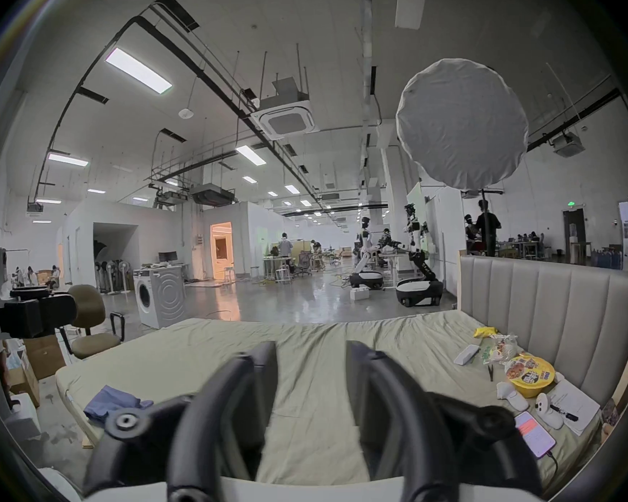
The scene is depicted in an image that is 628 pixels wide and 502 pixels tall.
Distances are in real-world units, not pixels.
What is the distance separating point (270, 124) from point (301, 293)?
3.552m

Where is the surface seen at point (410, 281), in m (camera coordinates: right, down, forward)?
(1.487, 0.462, 2.896)

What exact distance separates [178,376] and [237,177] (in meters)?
8.673

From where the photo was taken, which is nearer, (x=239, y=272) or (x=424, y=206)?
(x=424, y=206)

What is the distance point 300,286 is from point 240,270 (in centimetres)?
313.2

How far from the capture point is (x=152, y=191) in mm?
6087

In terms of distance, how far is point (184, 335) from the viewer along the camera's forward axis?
1021mm

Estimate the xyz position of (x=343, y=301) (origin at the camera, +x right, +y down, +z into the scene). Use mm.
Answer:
(533, 904, 3600)

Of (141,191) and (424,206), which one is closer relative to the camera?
(424,206)

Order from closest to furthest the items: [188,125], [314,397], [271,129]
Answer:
[314,397] < [271,129] < [188,125]

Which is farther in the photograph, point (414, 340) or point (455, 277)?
point (455, 277)

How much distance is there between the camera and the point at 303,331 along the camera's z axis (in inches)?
42.53

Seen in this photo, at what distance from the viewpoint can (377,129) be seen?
5.825 m

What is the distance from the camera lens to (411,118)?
3.177ft

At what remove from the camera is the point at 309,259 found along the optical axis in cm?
710.4

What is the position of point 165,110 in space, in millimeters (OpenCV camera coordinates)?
(-4177, -4029, 3860)

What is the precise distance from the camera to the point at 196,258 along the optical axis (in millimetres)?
7184

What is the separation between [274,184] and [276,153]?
3326 millimetres

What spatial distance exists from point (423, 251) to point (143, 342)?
10.930ft

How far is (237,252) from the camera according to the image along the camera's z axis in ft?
24.405

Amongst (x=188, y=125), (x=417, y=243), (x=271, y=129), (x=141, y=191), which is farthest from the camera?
(x=141, y=191)

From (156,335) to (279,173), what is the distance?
8.006 meters

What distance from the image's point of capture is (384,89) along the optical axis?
13.884 feet
